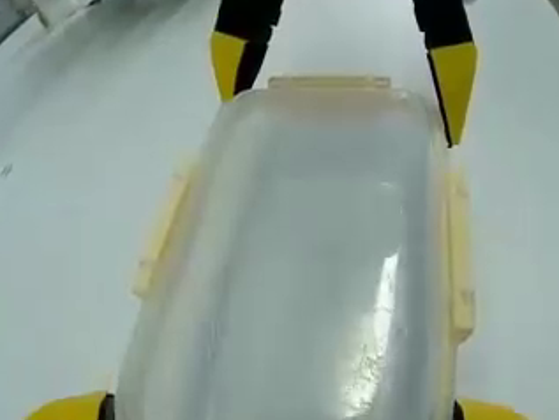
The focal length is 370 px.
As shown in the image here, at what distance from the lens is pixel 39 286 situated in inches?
9.04

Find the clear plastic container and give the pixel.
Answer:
(298, 288)

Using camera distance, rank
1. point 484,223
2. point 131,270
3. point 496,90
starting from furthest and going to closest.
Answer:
1. point 496,90
2. point 131,270
3. point 484,223

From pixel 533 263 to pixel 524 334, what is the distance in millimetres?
43

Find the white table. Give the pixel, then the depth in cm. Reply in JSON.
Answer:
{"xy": [27, 232], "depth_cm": 26.6}

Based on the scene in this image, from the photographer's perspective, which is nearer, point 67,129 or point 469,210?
point 469,210

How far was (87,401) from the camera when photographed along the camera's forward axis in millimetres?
88

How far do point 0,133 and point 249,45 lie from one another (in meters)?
0.42

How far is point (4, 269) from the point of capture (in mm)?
248

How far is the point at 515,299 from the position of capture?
166mm

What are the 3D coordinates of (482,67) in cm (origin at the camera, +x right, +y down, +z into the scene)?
(17.8, -12.7, 27.8)

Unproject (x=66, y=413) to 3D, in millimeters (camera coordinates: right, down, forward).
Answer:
(-59, 55, 78)

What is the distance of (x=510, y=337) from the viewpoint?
15.5 cm

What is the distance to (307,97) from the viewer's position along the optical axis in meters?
0.18

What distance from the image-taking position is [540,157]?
0.699ft

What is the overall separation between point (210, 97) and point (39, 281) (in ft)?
0.68

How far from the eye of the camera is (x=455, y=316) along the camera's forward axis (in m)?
0.11

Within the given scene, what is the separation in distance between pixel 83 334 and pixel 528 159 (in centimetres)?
31.5

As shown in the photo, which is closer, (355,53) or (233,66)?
(233,66)
